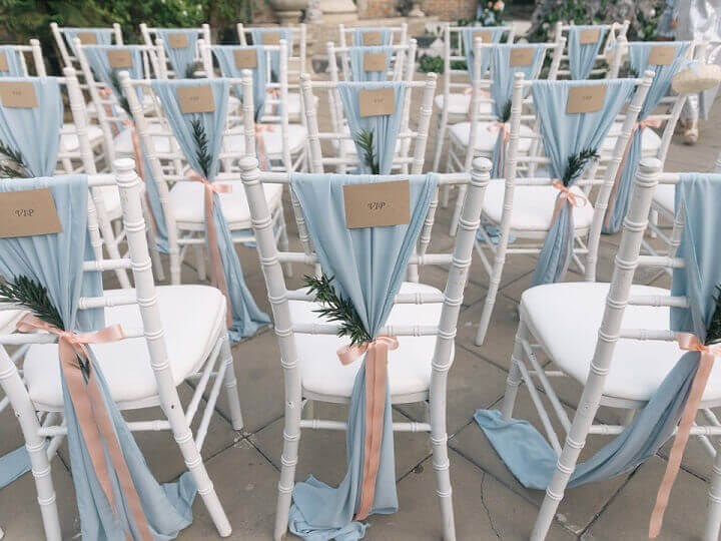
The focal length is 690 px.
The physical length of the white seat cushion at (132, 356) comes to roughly 0.43 m.
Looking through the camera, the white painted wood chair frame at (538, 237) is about 1.98 m away.
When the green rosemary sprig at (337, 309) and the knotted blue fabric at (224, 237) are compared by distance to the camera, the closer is the green rosemary sprig.
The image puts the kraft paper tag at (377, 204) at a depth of 1.14 m.
